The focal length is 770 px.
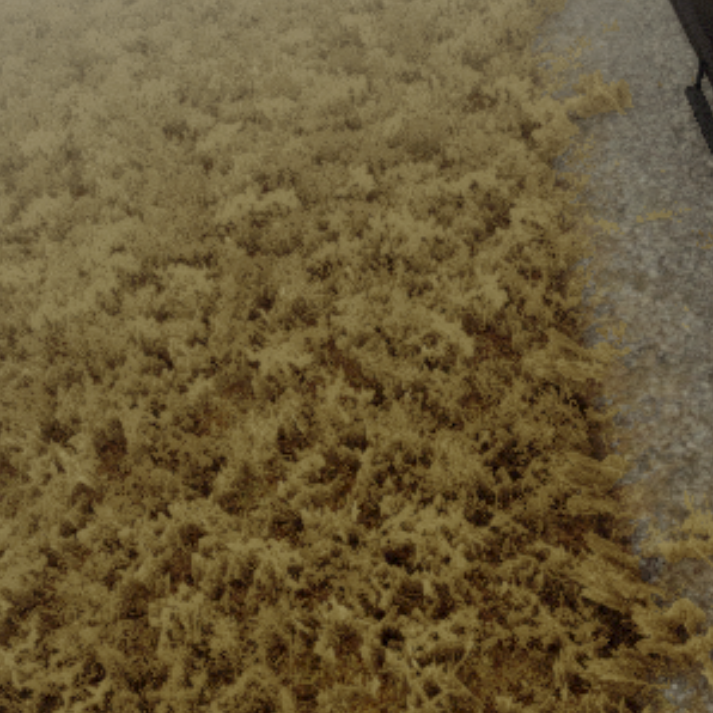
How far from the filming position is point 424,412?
7.27 meters

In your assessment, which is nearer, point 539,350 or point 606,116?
point 539,350

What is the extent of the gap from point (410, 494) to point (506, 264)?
8.88 ft

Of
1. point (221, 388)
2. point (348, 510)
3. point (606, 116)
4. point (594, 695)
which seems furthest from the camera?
point (606, 116)

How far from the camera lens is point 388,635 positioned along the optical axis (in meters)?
6.54

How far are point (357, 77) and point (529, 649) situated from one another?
8007mm

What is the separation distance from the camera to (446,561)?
670 centimetres

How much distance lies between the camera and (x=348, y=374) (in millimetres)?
8130

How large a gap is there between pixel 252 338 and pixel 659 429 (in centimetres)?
401

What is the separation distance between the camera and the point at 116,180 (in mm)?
10337

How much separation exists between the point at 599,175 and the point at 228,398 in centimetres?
486

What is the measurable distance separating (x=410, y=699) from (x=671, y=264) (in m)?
4.64

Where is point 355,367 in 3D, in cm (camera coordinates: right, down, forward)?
(-5, 6, 811)

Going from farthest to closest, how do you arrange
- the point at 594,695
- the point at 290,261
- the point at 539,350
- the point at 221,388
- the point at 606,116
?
the point at 606,116, the point at 290,261, the point at 221,388, the point at 539,350, the point at 594,695

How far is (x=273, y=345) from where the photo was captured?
311 inches

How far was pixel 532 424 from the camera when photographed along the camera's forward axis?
6890 millimetres

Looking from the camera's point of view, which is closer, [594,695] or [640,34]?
[594,695]

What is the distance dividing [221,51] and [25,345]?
632cm

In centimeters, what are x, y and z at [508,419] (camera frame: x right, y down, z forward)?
(131, 50, 725)

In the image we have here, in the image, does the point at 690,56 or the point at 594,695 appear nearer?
the point at 594,695

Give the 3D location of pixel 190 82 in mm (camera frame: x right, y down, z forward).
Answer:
(-2772, -4575, 11979)

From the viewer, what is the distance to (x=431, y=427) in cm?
739

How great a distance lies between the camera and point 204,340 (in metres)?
8.39
